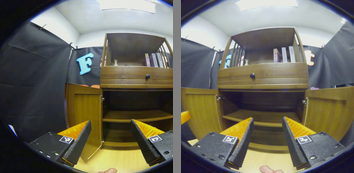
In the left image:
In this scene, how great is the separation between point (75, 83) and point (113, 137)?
0.789 meters

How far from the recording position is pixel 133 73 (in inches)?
13.61

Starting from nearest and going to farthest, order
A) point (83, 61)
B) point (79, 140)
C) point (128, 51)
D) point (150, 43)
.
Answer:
point (79, 140) < point (150, 43) < point (128, 51) < point (83, 61)

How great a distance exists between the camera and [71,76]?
0.991m

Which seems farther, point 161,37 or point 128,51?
point 128,51

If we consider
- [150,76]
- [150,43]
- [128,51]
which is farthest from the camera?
[128,51]

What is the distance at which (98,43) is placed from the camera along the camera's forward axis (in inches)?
59.88

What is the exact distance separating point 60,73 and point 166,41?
118.5cm

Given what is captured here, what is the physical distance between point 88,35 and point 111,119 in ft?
7.406

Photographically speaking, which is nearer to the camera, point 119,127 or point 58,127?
point 119,127

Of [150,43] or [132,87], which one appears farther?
[150,43]

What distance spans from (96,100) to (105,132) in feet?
1.348

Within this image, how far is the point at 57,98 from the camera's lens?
0.848 metres

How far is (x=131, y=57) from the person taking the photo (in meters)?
0.708

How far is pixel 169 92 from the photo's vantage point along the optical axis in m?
0.307

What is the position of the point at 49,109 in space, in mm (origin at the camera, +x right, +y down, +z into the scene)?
(-432, 272, 748)

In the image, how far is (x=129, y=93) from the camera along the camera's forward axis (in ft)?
1.940

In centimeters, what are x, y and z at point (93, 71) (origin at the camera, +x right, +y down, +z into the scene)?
(8.4, -21.5, 92.6)

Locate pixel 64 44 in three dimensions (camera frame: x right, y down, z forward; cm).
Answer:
(-37.1, -64.6, 91.3)

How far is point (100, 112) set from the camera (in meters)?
0.400

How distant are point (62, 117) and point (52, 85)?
42.1cm

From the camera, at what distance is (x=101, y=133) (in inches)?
16.03

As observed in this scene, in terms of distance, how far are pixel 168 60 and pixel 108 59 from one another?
0.527 metres
